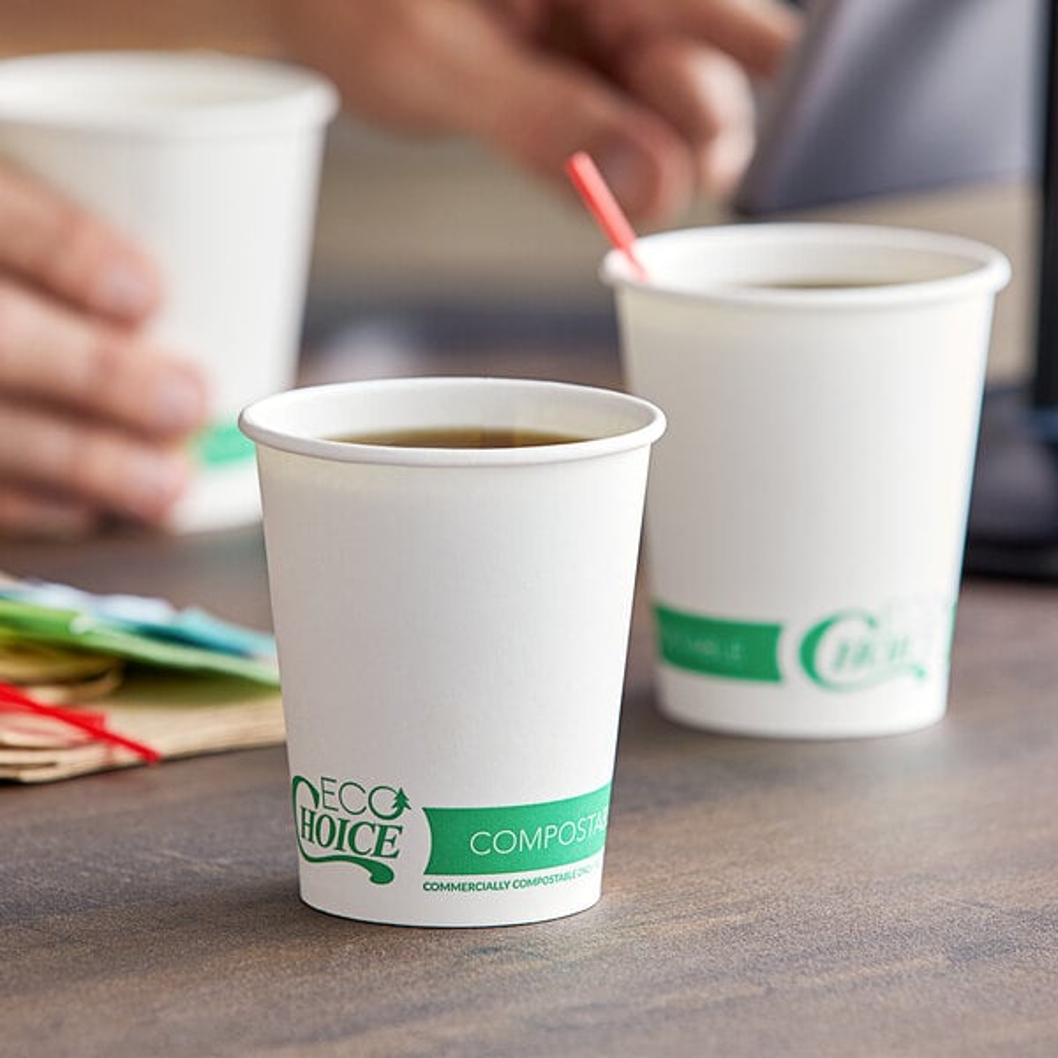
In this picture, how far from the camera is the red stirrer straw located at (603, 207)? Roughly is fine. -> about 0.74 meters
camera distance: the spot at pixel (910, 182) less than the white paper cup located at (454, 644)? -> no
what is distance of the rolled cup rim located at (404, 455) to the camera
Roughly is fine. -> about 0.61 meters
The spot at pixel (32, 526) or the spot at pixel (1005, 887): which one is nearer the camera? -> the spot at pixel (1005, 887)
Measure the straight-line distance from the rolled cup rim located at (404, 455) to the spot at pixel (674, 820). Roughly is fine. -> about 0.12 meters
